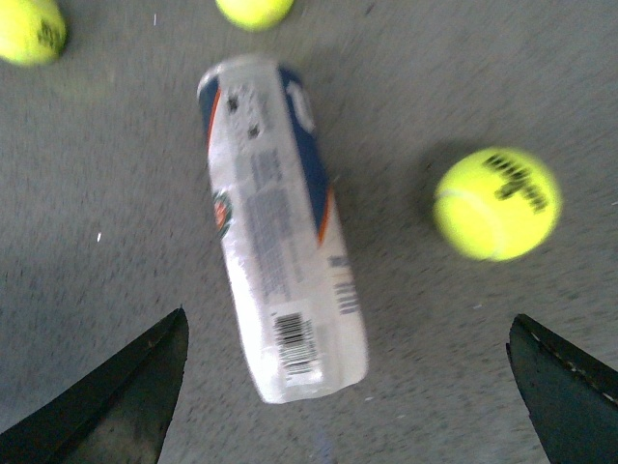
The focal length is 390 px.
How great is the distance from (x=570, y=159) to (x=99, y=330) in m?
0.36

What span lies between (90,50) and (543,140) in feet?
1.26

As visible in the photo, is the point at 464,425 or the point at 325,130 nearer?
the point at 464,425

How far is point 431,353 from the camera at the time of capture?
24.9cm

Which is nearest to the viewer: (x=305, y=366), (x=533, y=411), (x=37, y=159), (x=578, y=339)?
(x=533, y=411)

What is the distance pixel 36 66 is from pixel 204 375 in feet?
1.08

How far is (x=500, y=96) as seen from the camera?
0.27 m

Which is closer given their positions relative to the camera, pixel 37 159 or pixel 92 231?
pixel 92 231

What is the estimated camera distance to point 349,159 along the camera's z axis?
0.28 meters

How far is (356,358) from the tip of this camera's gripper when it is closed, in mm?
118

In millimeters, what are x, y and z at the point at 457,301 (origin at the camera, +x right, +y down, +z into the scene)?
(97, 42, 251)

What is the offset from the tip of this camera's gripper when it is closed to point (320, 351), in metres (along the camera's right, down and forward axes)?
(-0.002, 0.038, 0.101)

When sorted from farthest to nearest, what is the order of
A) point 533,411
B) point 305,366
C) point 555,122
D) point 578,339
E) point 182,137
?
point 182,137
point 555,122
point 578,339
point 305,366
point 533,411

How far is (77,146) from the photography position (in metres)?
0.33

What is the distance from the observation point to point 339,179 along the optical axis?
27.8 centimetres

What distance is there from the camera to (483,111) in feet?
0.87

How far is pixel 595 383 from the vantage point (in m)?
0.07

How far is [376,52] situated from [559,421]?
27.5 cm

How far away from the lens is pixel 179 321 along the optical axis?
95mm

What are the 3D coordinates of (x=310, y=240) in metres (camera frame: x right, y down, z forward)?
(0.001, 0.002, 0.214)

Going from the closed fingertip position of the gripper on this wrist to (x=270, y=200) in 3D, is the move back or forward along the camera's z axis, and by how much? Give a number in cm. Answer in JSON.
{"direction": "forward", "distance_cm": 11.7}

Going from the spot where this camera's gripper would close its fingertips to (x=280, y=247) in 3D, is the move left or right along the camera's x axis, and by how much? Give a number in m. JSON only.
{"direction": "left", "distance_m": 0.024}

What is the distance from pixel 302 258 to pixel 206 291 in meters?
0.11

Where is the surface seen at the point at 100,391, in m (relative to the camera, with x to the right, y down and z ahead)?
(-0.038, 0.028, 0.069)

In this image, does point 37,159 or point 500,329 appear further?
point 37,159

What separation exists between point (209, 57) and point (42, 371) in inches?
11.27

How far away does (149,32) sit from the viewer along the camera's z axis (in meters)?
0.34
